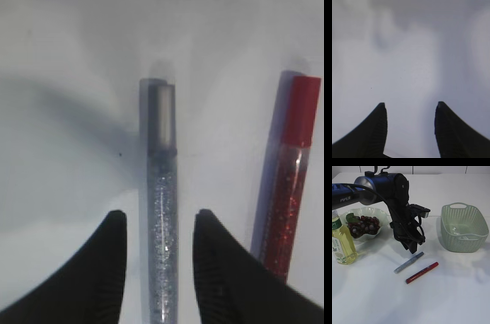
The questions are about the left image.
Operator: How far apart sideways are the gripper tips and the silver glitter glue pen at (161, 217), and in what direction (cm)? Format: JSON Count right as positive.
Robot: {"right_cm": 0.1}
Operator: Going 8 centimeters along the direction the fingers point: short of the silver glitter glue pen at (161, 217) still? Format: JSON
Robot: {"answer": false}
